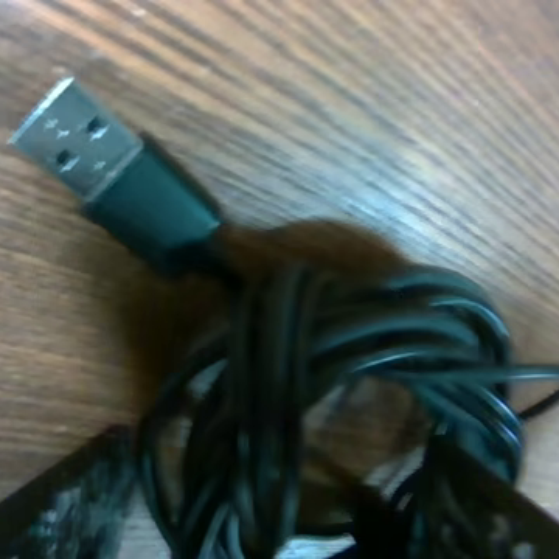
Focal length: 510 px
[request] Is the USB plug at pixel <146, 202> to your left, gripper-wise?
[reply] Yep.
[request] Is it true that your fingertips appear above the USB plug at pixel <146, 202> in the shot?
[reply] Nope.
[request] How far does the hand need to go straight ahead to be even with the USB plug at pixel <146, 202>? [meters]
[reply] 0.005 meters.
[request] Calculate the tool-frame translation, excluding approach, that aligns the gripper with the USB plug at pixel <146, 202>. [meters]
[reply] Left by 0.020 meters and up by 0.049 meters.
